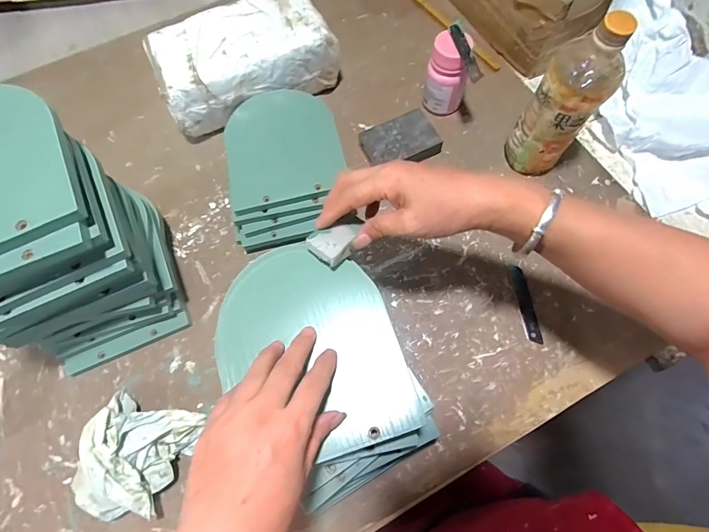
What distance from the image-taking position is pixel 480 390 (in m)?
0.424

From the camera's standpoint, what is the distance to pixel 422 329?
45.2cm

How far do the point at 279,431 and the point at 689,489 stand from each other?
1394mm

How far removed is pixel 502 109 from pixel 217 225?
0.460m

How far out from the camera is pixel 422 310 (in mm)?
461

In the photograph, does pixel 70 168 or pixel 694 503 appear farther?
pixel 694 503

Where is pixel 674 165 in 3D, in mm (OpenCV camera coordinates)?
(453, -143, 527)

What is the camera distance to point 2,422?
1.431 ft

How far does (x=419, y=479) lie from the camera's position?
1.277 ft

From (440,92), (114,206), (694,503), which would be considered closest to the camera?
(114,206)

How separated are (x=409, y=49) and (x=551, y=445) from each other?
1143 mm

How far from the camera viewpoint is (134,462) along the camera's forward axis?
37.1cm

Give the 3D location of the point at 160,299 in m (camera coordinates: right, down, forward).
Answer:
(-0.223, 0.039, 0.428)

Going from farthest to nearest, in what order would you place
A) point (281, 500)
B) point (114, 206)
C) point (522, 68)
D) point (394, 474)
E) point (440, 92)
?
point (522, 68) → point (440, 92) → point (394, 474) → point (114, 206) → point (281, 500)

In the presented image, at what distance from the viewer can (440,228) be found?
0.298 m

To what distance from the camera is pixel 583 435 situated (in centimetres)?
124.8

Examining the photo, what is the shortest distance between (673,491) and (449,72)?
1.347m

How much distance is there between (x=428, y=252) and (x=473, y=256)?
0.191 ft

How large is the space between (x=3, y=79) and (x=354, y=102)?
608 millimetres

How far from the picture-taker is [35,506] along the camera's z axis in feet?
1.323

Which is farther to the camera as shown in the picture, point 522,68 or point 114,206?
point 522,68

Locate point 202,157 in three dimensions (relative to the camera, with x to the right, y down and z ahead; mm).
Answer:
(-227, -163, 557)

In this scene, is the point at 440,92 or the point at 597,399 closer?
the point at 440,92
